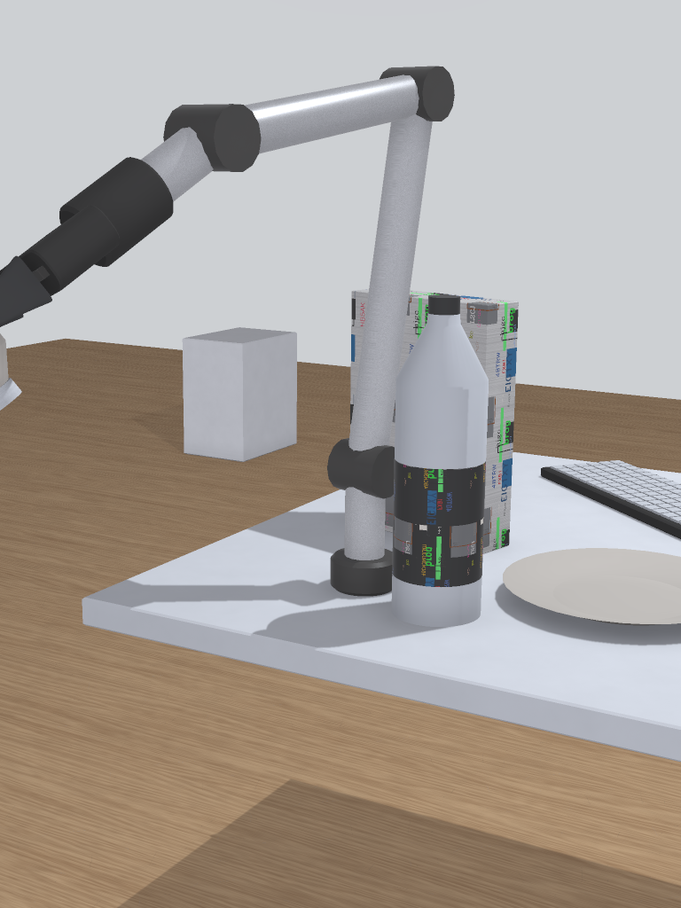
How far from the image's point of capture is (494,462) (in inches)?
59.68

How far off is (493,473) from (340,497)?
1.005 ft

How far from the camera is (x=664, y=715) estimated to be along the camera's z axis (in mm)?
1098

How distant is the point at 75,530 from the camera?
154.29 inches

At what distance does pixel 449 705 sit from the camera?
1.178m

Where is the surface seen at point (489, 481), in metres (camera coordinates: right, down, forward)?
(0.167, 0.030, 1.515)

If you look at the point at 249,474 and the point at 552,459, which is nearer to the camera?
the point at 552,459

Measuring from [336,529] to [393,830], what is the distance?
31.45 inches

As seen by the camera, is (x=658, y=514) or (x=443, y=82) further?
(x=658, y=514)

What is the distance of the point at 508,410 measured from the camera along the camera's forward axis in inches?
59.85

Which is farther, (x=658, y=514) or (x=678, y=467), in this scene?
(x=678, y=467)

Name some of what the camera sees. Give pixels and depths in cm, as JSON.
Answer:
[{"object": "plate", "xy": [601, 584], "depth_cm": 141.3}]

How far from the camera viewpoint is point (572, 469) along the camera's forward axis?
1.868 m

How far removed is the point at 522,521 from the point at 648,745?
59.3 cm

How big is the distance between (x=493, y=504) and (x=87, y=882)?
96.4cm

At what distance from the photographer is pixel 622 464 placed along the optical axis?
6.233ft

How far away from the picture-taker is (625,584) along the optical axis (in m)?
1.414

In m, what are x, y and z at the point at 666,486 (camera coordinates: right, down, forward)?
(0.427, 0.042, 1.777)
